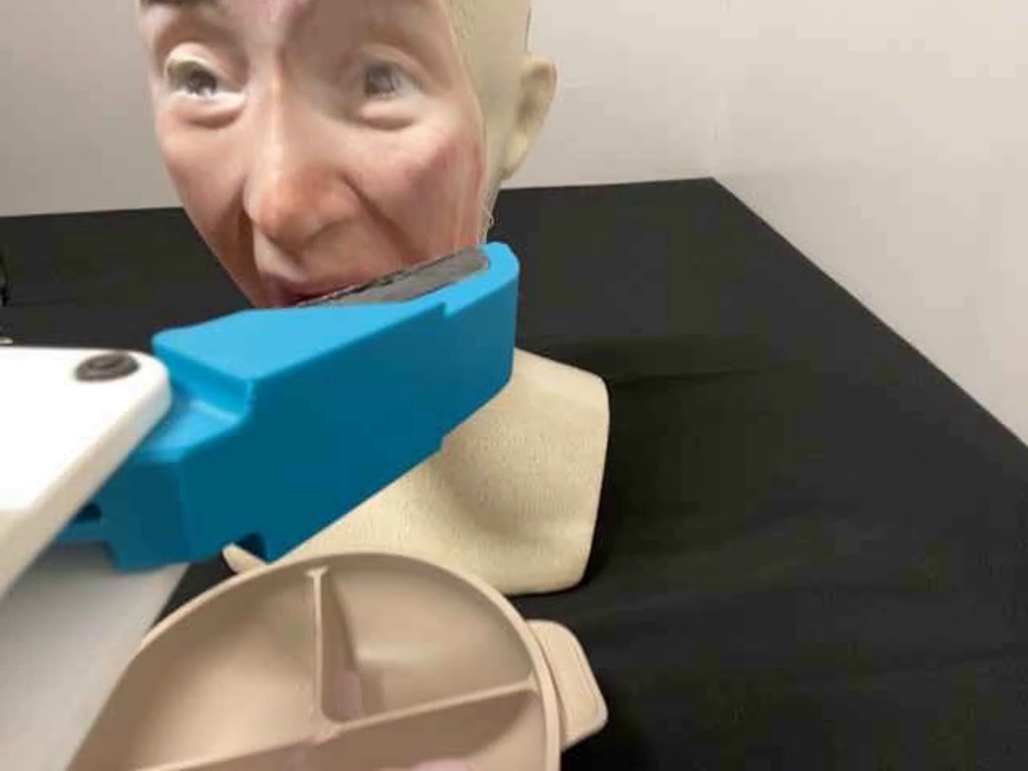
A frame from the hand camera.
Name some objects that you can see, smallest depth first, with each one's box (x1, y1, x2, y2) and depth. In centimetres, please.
1. mannequin head: [140, 0, 556, 307]; 21.2 cm
2. beige divided plate: [72, 554, 607, 771]; 31.0 cm

